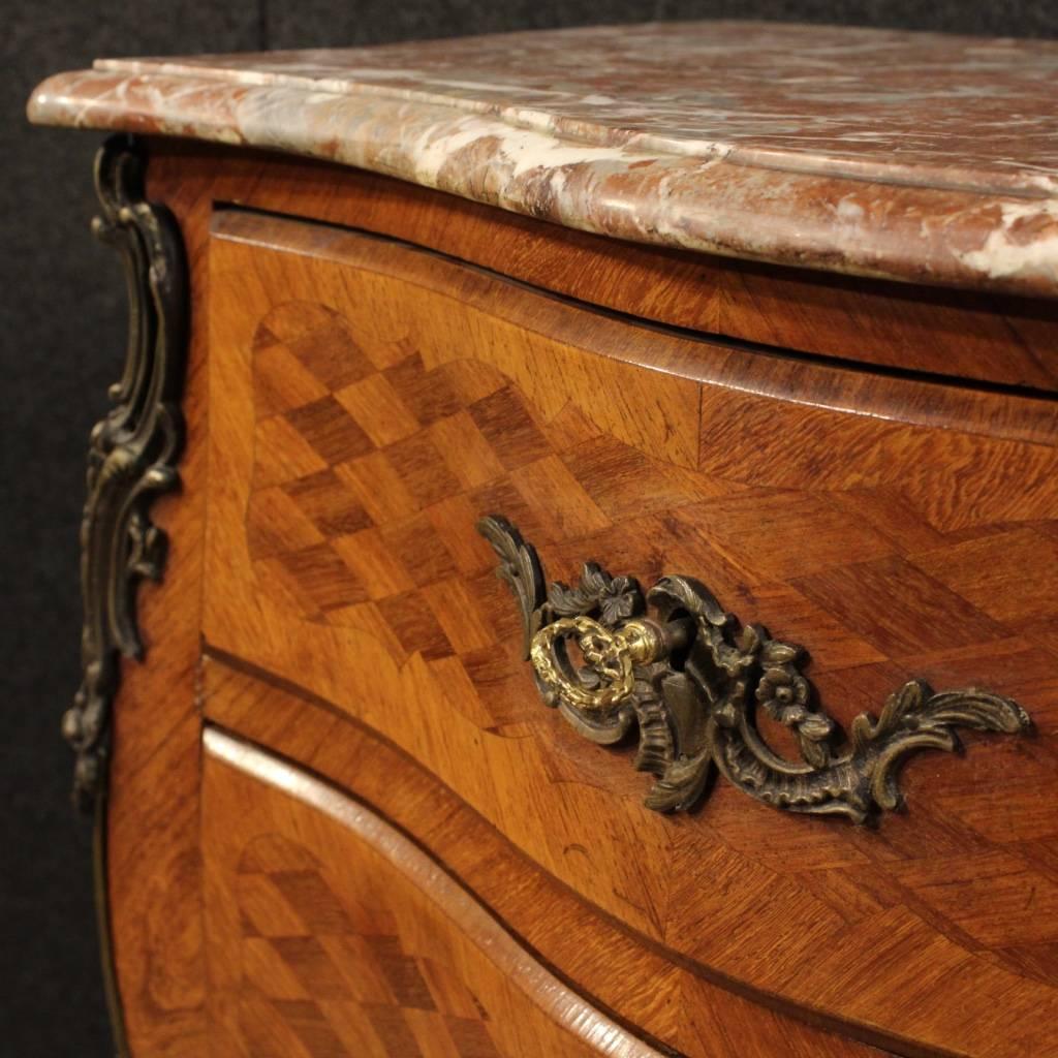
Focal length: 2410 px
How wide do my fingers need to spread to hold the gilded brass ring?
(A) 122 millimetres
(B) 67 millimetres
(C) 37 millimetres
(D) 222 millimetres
(C) 37 millimetres
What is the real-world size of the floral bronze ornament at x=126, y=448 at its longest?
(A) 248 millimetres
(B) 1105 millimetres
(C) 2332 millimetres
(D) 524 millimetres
(A) 248 millimetres
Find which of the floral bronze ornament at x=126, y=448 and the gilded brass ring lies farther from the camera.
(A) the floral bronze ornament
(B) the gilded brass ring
(A) the floral bronze ornament
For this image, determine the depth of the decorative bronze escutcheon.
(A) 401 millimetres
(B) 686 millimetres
(B) 686 millimetres
